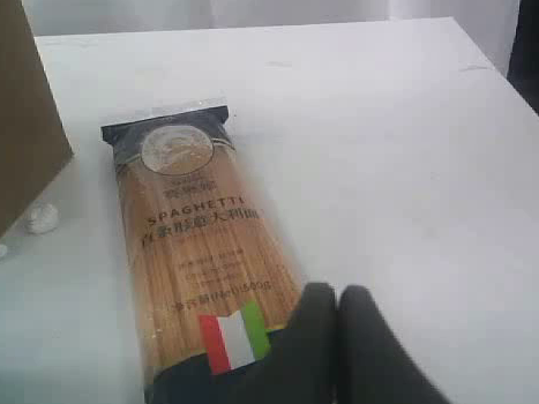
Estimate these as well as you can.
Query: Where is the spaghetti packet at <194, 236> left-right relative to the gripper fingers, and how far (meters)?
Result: Left by 0.083 m.
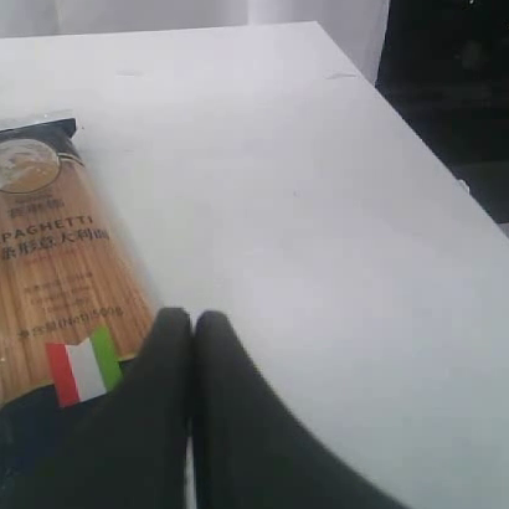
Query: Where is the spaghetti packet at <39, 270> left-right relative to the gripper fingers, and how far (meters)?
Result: Left by 0.081 m.
